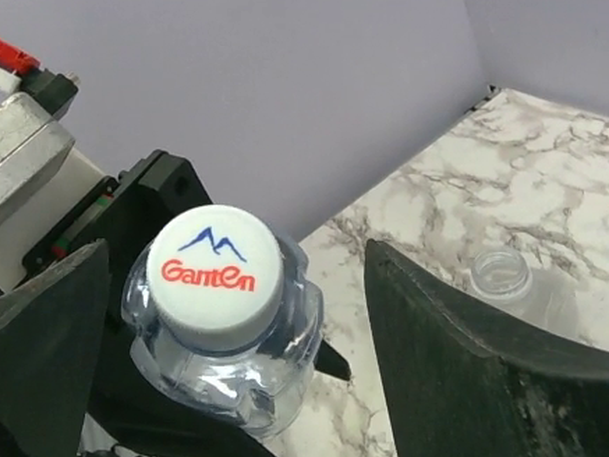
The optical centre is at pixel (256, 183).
### Please state where the bottle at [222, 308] is relative to the camera as three numbers (x, y, z) in centimeters, using axes x right, y down, z forward.
[-0.7, 2.7, 11.6]

